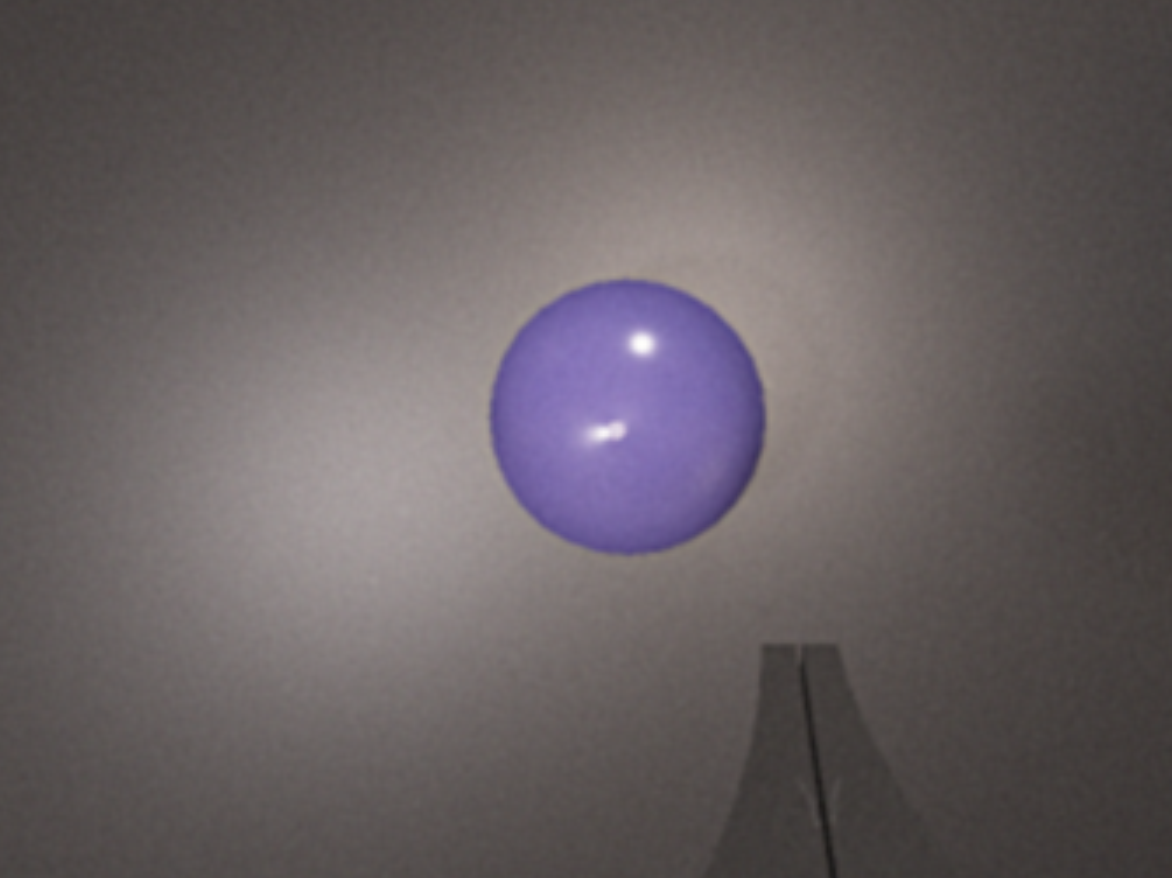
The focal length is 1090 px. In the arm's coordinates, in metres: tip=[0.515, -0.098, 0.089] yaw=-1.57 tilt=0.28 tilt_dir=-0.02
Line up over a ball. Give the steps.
Ball: pixel (627, 418)
Spot straight below the gripper: (760, 501)
Offset right in the image ~ -0.031 m
Offset up in the image ~ 0.029 m
Image right, in the arm's axes = (cos(yaw), sin(yaw)) = (cos(-1.57), sin(-1.57)) = (0.001, -1.000)
Image up, in the arm's axes = (-sin(yaw), cos(yaw)) = (1.000, 0.001)
Move = offset right * image right + offset up * image up = -0.031 * (0.001, -1.000) + 0.029 * (1.000, 0.001) = (0.029, 0.031) m
Target = tip + move = (0.515, -0.098) + (0.029, 0.031) = (0.544, -0.067) m
Distance to move = sqrt(0.029**2 + 0.031**2) = 0.042 m
Lined up to begin with (within 0.02 m)? 0.042 >= 0.02, so no
